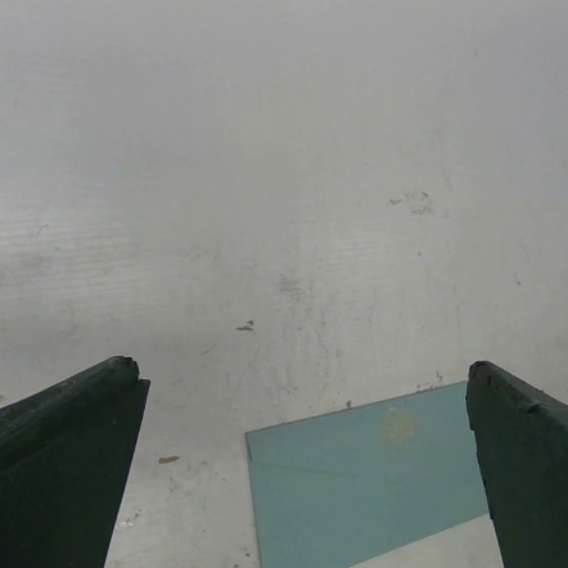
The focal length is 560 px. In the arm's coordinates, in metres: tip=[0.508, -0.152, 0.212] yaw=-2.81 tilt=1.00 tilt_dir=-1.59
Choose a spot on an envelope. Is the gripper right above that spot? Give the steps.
Envelope: at (364, 488)
Going straight down, the gripper lands at: (152, 344)
Error right in the image ≈ 0.148 m
Error up in the image ≈ -0.104 m
Image right, in the arm's axes = (cos(yaw), sin(yaw)) = (cos(-2.81), sin(-2.81)) = (-0.946, -0.326)
Image up, in the arm's axes = (-sin(yaw), cos(yaw)) = (0.326, -0.946)
Move = error right × image right + error up × image up = 0.148 × (-0.946, -0.326) + (-0.104) × (0.326, -0.946) = (-0.174, 0.050) m
New position = tip + move = (0.508, -0.152) + (-0.174, 0.050) = (0.334, -0.102) m
Length of the move = √((-0.174)² + 0.050²) = 0.181 m
Lined up (within 0.02 m)? 0.181 ≥ 0.02, so no
